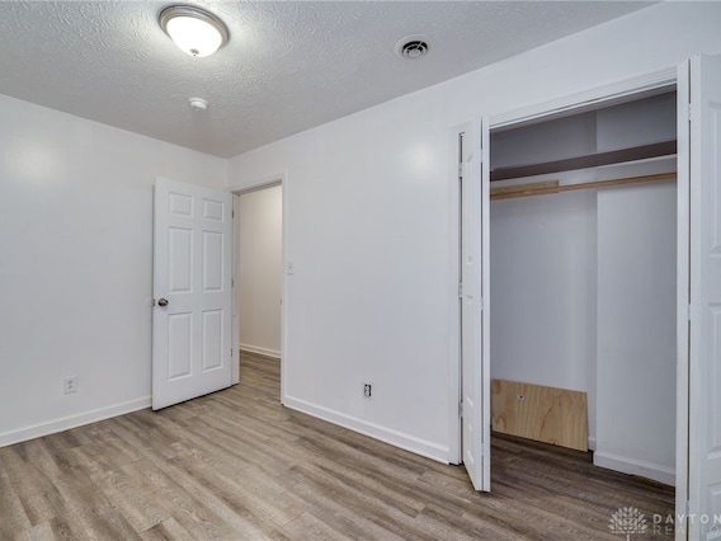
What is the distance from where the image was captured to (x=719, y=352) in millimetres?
1446

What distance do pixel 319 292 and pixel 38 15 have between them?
2.38m

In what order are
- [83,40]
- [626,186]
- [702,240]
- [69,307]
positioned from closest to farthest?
[702,240]
[83,40]
[626,186]
[69,307]

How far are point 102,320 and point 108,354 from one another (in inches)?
12.4

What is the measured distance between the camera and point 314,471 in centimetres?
215

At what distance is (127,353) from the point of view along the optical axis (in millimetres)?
3059

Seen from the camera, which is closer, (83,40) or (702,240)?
(702,240)

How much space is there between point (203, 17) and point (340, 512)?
8.56 feet

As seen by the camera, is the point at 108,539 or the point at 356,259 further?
the point at 356,259

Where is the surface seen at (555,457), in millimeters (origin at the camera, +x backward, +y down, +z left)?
(-2413, 1289, -1333)

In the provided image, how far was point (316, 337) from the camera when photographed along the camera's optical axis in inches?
119

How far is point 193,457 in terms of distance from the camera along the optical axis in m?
2.27

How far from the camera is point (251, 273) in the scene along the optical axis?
17.8ft

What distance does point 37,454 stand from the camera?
2273 mm

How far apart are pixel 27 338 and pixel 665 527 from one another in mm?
4186

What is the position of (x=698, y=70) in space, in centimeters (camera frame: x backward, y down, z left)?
(-145, -81, -136)

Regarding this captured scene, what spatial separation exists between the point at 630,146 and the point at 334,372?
264 centimetres

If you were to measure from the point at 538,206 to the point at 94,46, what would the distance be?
3157mm

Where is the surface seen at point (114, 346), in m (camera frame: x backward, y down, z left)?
(-2.98, 0.69, 2.23)

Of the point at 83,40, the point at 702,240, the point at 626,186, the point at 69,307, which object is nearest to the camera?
the point at 702,240

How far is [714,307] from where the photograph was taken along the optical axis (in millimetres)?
1446

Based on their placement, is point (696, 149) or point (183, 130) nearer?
point (696, 149)

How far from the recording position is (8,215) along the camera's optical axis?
2409mm
